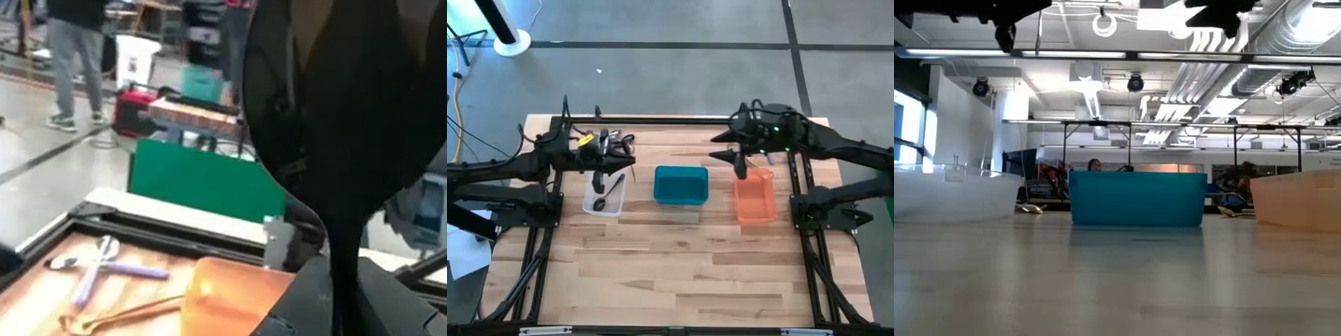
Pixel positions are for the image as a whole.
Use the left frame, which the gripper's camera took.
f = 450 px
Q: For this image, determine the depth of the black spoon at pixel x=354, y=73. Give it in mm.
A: 88 mm
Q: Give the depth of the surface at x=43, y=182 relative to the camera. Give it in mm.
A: 3080 mm
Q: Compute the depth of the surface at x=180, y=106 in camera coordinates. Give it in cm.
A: 183.0 cm
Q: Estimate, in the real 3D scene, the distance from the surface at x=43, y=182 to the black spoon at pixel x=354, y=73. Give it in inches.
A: 126.3 in
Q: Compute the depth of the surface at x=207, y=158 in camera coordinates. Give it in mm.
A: 1716 mm
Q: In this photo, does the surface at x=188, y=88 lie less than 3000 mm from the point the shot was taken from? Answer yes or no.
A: yes
